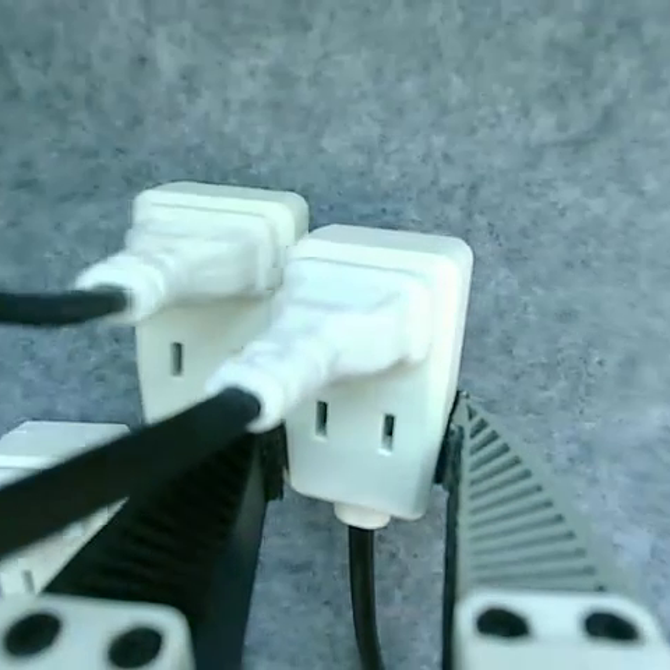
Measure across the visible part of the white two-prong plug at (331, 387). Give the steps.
Real span ~ 5.1 cm
Edges: (305, 495), (370, 229)
Apparent span = sqrt((370 - 305)**2 + (495 - 229)**2) = 274 px
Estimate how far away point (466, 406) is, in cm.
11.9
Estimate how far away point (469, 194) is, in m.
0.117
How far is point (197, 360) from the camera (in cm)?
10.9
